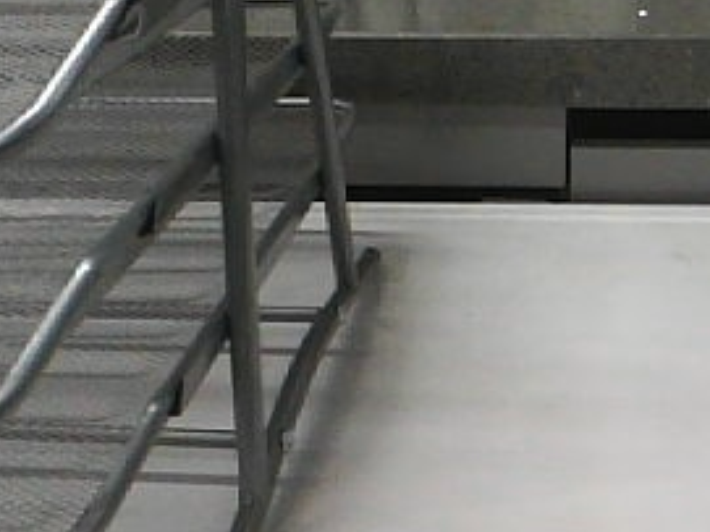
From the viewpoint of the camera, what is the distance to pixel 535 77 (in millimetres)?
672

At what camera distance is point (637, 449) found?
1.568 ft

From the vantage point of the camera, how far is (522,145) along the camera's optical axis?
0.70m

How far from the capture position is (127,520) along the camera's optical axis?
464 mm

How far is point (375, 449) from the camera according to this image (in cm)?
49.4

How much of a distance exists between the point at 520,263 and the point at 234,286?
0.808ft

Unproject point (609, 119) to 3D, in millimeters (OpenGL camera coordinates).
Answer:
(137, 80, -690)

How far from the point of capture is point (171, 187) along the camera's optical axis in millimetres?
385

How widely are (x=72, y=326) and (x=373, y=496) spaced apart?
0.16 m

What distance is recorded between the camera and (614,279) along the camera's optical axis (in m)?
0.62

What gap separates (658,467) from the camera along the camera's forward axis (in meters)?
0.47

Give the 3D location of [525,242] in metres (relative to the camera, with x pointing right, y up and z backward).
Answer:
(0.088, 0.012, -0.663)

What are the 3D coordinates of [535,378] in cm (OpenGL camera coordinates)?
(7.5, -4.7, -53.3)

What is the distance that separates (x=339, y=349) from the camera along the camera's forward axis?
0.57 meters

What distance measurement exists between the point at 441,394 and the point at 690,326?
12.3cm

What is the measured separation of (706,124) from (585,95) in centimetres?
7.2
